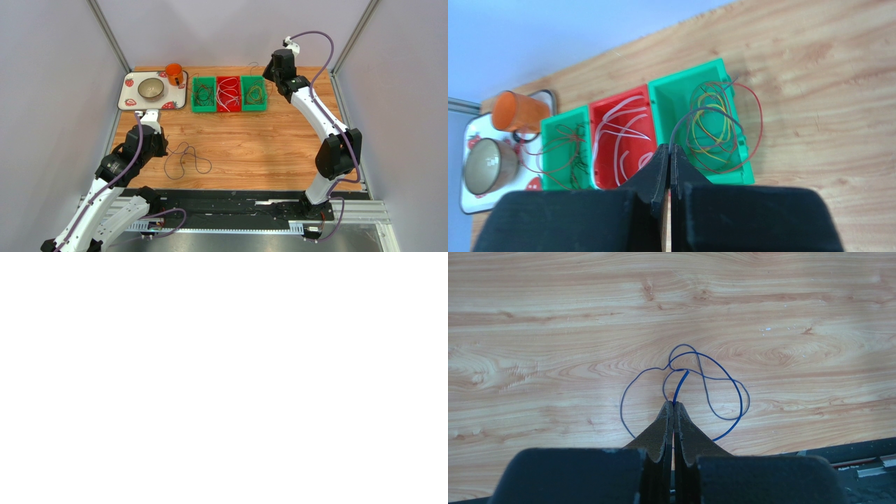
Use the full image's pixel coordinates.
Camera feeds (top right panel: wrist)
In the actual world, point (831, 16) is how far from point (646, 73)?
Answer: 324 mm
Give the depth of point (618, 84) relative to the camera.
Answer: 481 mm
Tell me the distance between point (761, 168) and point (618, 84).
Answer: 323 mm
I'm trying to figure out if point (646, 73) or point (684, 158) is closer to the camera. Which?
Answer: Point (684, 158)
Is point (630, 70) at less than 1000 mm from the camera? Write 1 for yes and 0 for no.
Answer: 1
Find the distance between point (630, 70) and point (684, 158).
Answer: 394 mm
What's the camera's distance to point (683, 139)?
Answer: 398 mm
